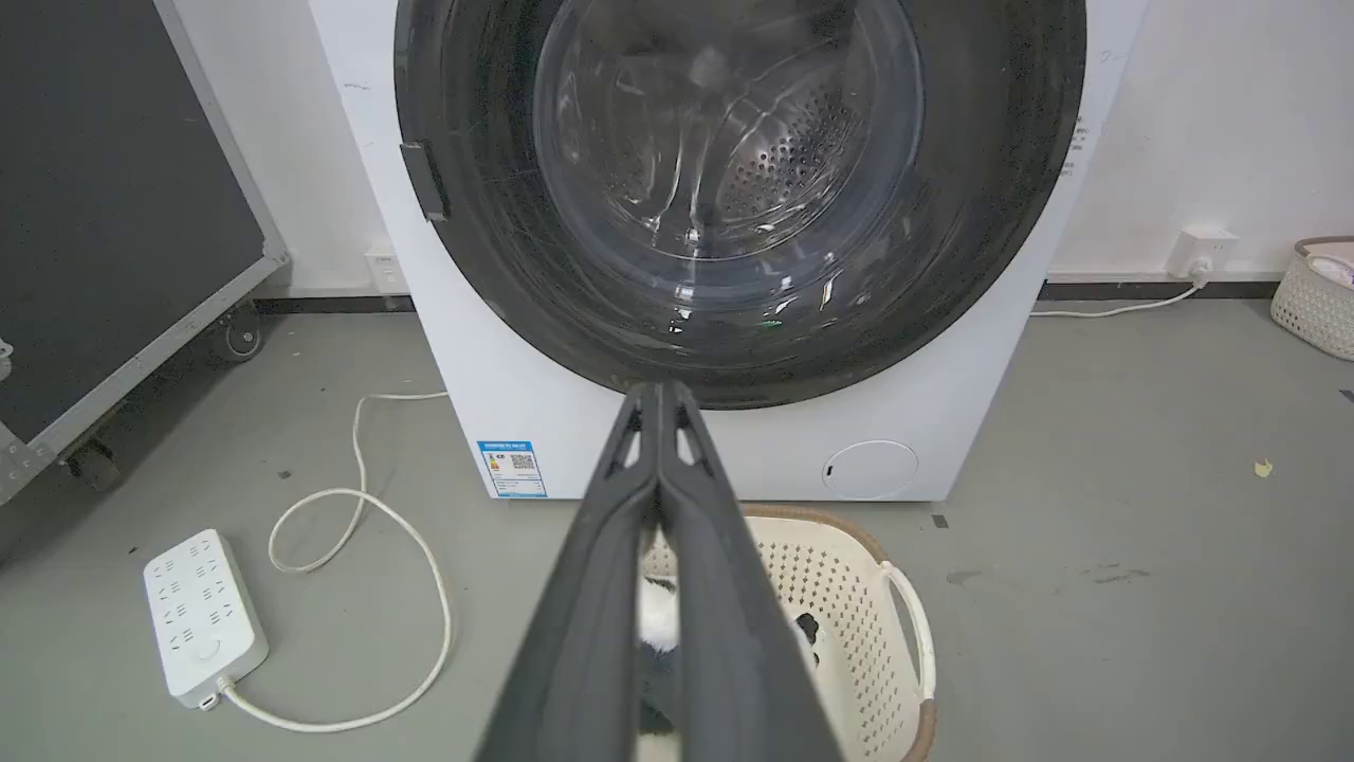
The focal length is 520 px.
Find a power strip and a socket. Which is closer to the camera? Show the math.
Power strip: at (208, 636), depth: about 56.9 cm
Socket: at (1206, 245), depth: about 93.6 cm
Comparison: 56.9 < 93.6
Closer to the camera: power strip
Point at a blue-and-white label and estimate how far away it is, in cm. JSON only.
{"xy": [510, 456], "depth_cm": 64.6}
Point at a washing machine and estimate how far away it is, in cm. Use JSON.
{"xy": [726, 194], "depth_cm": 47.9}
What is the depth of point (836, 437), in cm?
59.8
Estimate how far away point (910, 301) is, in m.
0.437
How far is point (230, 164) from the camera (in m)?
0.961
